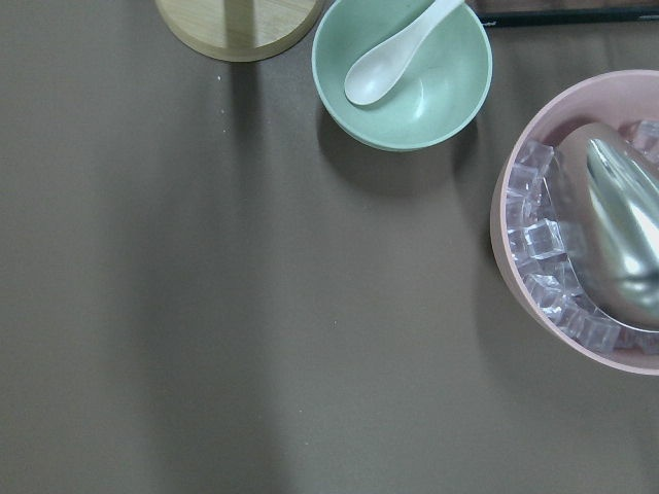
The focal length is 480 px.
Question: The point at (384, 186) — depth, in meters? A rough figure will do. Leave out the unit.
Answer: 0.40

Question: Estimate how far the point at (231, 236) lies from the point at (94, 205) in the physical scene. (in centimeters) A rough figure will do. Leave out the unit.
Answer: 11

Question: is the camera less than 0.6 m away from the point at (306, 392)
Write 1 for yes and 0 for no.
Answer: 1

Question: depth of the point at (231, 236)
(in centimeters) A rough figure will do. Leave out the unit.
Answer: 39

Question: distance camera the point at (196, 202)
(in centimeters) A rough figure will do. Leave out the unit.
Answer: 39

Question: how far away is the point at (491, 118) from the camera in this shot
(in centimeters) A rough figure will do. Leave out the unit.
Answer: 41

